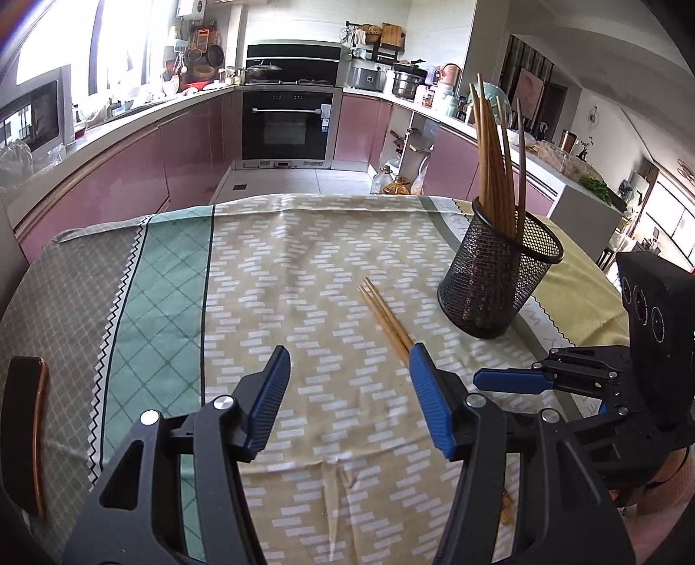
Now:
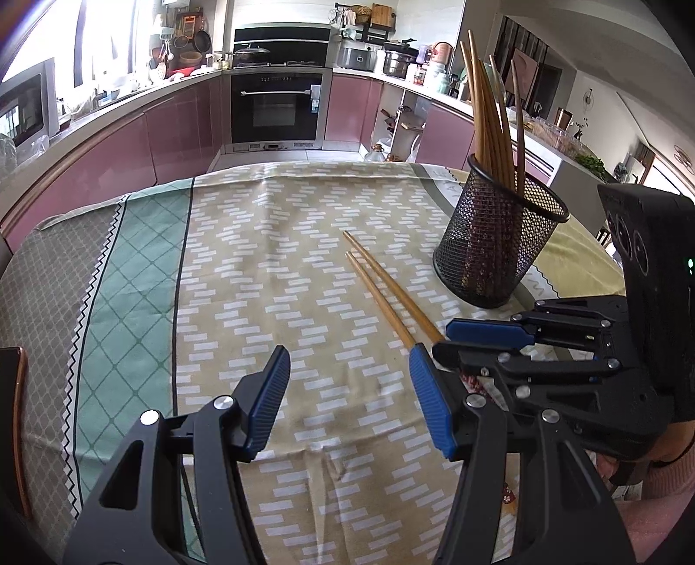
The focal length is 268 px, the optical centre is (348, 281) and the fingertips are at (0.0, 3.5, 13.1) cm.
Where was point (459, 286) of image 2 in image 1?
[460, 319]
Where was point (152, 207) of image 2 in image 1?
[174, 233]
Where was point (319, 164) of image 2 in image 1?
[334, 197]
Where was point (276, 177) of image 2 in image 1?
[293, 210]
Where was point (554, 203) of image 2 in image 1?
[551, 243]
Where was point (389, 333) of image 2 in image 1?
[396, 362]
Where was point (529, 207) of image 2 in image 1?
[526, 253]
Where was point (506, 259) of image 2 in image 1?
[504, 294]
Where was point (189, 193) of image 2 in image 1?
[210, 221]
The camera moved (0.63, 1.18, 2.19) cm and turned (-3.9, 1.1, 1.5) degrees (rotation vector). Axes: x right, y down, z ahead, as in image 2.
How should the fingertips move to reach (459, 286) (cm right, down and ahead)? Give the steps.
In image 1: (460, 319)
Lens distortion: too large to triangulate
Depth by eye ≈ 20.0 cm
Right of the camera ≈ 8.7 cm
Down from the camera ≈ 0.4 cm
From the fingertips = (right, down, depth) - fingertips = (8.7, 0.4, 20.0) - (0.0, 3.5, 13.1) = (8.7, -3.1, 6.9) cm
Between the fingers? no
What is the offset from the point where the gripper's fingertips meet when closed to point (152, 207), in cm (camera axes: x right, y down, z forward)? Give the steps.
In image 1: (174, 233)
Lens distortion: too large to triangulate
Depth by eye ≈ 21.2 cm
Right of the camera ≈ -20.2 cm
Down from the camera ≈ -7.5 cm
From the fingertips = (right, down, depth) - fingertips = (-20.2, -7.5, 21.2) - (0.0, 3.5, 13.1) = (-20.2, -11.0, 8.1) cm
Between the fingers? no
